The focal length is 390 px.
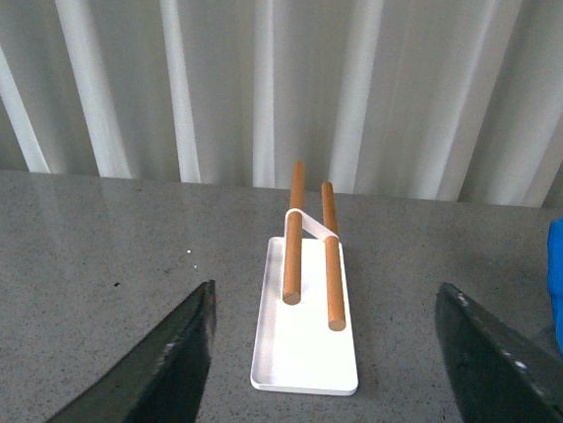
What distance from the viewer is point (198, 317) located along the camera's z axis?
0.084 metres

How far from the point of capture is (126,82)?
66.5 centimetres

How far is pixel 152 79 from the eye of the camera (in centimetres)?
67.5

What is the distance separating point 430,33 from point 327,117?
0.202 metres

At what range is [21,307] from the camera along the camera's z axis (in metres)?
0.466

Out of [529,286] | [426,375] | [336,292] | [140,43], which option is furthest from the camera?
[140,43]

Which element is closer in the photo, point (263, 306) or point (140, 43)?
point (263, 306)

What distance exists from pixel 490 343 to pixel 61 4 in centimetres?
70.6

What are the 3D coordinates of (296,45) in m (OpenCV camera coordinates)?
(0.023, -0.250, 0.594)

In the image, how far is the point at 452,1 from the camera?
55.8cm

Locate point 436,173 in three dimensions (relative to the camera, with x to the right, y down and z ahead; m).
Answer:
(0.280, -0.069, 0.704)

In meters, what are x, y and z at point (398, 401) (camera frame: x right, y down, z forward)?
(0.114, 0.185, 0.377)

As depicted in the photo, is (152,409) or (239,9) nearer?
(152,409)

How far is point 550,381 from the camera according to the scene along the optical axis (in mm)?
65

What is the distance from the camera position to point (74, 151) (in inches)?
30.29

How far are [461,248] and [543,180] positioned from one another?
0.792 ft

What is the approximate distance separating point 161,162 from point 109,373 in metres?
0.742

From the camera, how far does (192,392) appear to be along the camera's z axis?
0.085m

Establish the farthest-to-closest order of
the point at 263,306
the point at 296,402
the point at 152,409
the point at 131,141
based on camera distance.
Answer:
the point at 131,141 > the point at 263,306 > the point at 296,402 > the point at 152,409

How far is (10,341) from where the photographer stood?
0.422 meters

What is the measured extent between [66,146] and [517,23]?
31.62 inches

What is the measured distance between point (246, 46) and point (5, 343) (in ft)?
1.671

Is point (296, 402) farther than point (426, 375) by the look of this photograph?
No
